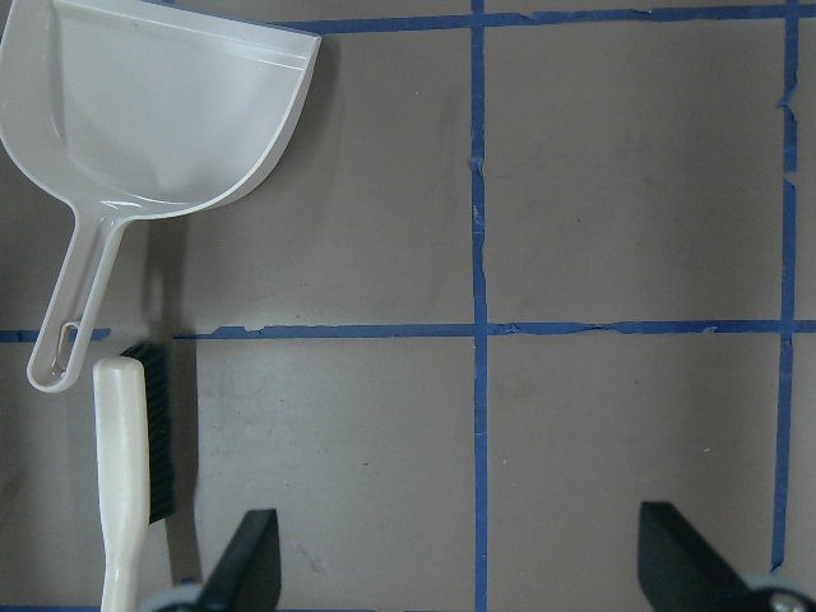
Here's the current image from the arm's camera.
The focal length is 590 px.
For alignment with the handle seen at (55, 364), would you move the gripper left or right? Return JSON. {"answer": "left"}
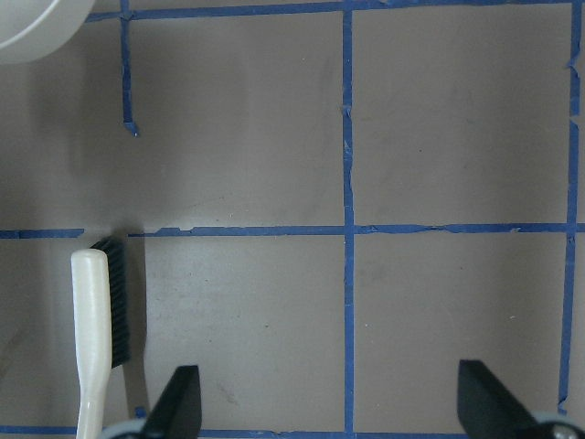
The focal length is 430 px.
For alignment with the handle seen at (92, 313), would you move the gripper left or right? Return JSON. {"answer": "left"}
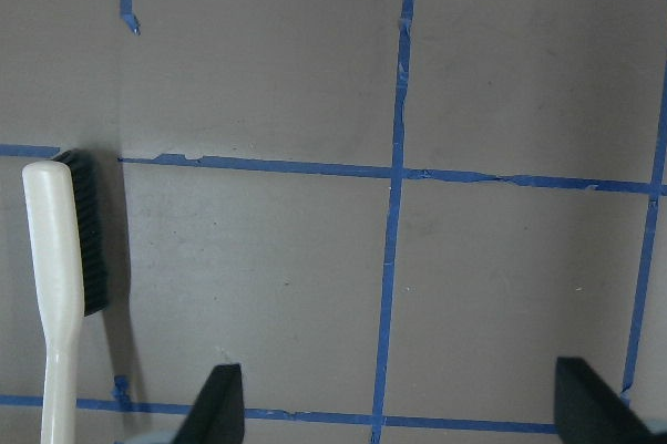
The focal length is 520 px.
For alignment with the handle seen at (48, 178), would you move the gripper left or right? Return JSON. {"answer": "left"}
